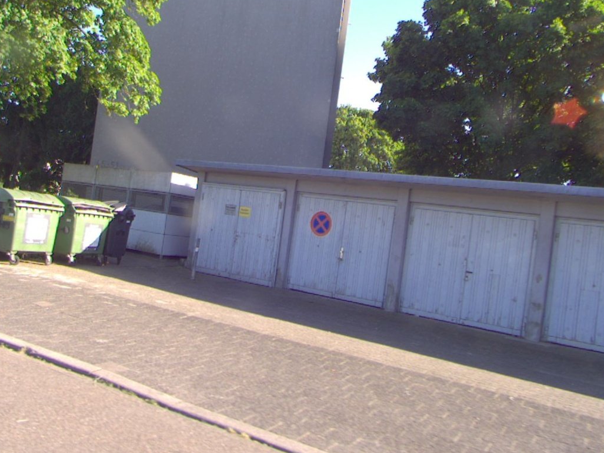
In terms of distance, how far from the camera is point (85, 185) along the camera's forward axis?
1780 cm

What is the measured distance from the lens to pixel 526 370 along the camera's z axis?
8.46 m

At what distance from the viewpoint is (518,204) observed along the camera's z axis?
11.5m

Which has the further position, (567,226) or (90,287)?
(567,226)

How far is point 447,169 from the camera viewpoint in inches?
1114

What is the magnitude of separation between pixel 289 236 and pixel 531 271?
5382mm

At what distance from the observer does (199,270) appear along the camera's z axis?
15.0 m

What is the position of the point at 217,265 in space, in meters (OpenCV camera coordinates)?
(-2.19, 0.97, 14.82)

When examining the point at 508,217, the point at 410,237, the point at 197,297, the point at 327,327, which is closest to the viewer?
the point at 327,327

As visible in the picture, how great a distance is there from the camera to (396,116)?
76.0ft

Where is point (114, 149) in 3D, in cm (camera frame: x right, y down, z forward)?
(-860, -339, 2601)

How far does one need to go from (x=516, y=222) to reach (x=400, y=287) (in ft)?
8.72

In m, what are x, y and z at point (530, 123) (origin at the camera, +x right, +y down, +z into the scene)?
(9.17, -4.00, 24.02)

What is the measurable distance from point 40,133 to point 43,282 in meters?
32.4

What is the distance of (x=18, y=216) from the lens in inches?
432

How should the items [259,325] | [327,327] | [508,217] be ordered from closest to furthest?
[259,325] < [327,327] < [508,217]

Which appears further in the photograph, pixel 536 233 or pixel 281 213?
pixel 281 213

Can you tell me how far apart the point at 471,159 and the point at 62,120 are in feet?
88.3

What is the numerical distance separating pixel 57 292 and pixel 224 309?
2.72m

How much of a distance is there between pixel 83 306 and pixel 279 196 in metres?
6.57

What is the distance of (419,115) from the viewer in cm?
2366

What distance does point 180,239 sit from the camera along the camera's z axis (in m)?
16.6

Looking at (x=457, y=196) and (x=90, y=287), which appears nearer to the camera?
(x=90, y=287)
